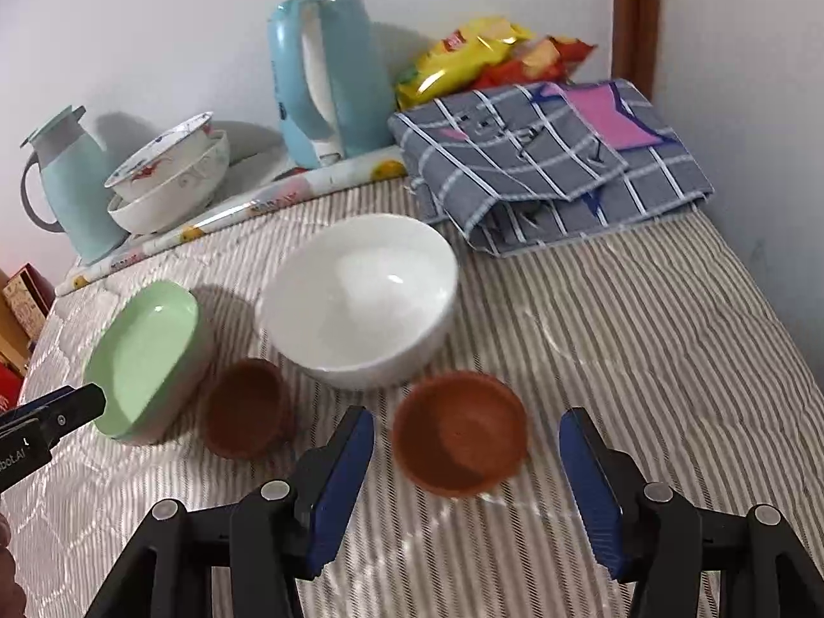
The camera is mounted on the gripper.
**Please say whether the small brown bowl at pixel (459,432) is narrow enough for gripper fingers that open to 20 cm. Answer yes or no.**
yes

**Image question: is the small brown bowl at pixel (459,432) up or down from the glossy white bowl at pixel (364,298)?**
down

